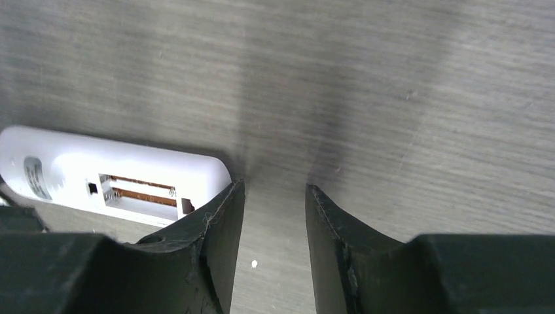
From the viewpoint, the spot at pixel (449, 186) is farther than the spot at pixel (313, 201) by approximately 1 in.
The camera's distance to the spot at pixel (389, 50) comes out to 5 in.
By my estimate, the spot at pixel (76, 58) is 6 in from the camera.
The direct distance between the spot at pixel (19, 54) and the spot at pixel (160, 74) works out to 3 in.
